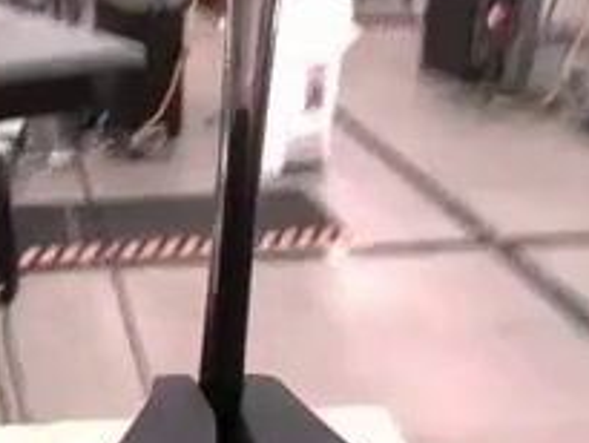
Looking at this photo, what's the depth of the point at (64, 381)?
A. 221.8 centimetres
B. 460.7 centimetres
A
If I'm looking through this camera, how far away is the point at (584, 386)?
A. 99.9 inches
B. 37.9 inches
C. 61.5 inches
A
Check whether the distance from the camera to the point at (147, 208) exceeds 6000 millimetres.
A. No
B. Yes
A
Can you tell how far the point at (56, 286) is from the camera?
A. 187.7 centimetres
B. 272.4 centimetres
B
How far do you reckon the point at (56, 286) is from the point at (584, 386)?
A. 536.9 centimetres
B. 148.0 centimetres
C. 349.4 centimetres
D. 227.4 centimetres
B
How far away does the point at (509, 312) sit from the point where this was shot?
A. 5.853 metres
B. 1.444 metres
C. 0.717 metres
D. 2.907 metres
D
